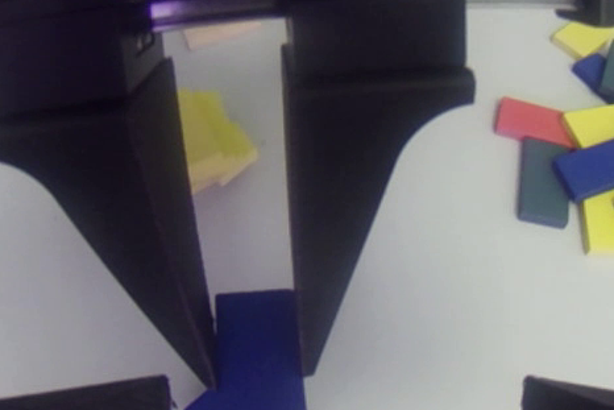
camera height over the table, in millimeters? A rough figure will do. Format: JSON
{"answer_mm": 211}

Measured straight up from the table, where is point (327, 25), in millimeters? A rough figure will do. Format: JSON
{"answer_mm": 147}

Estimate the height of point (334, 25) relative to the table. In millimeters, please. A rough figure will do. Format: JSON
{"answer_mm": 147}

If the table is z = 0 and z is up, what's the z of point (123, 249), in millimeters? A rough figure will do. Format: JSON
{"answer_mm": 115}

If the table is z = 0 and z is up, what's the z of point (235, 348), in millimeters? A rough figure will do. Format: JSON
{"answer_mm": 70}

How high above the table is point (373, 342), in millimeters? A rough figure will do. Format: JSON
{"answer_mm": 0}

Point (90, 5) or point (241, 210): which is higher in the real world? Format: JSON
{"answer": "point (90, 5)"}

